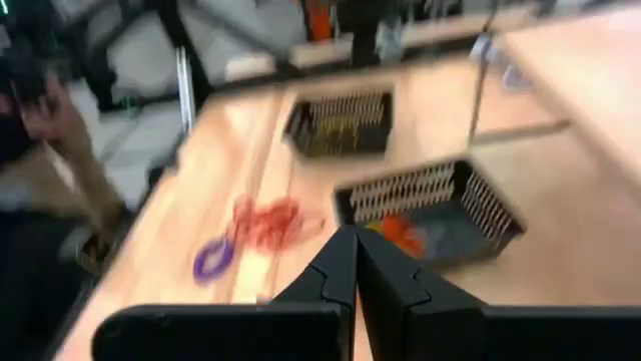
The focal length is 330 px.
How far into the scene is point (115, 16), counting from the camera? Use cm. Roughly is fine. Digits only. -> 75
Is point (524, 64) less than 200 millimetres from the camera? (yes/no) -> No.
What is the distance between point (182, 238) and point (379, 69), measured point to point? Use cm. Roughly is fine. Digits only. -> 48
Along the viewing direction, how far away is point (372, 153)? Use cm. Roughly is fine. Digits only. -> 46
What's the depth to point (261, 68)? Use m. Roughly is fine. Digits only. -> 0.74
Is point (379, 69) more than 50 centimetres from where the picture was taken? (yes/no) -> Yes.
